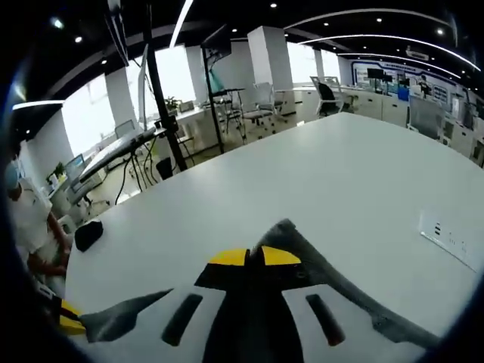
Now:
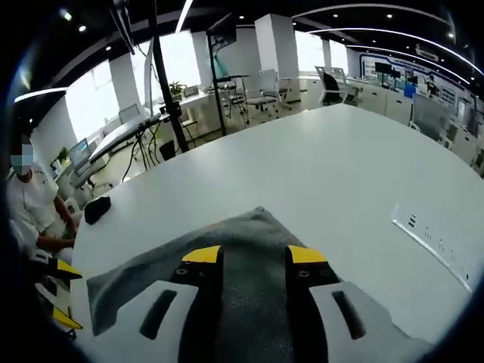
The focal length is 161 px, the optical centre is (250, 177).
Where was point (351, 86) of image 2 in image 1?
[346, 94]
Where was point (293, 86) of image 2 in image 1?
[288, 98]
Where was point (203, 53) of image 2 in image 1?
[197, 68]
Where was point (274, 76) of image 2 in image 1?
[269, 89]
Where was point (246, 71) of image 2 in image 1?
[241, 84]
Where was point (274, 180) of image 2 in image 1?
[293, 202]
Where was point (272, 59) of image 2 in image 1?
[266, 71]
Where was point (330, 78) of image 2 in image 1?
[326, 87]
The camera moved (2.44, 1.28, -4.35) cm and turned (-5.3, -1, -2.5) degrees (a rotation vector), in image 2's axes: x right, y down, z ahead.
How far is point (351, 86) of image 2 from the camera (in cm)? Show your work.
Match in image 1: (346, 94)
Lens distortion: too large to triangulate
Depth by eye ≈ 191.7 cm
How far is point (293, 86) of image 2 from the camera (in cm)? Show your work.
Match in image 1: (288, 98)
Lens distortion: too large to triangulate
Depth by eye ≈ 325.4 cm
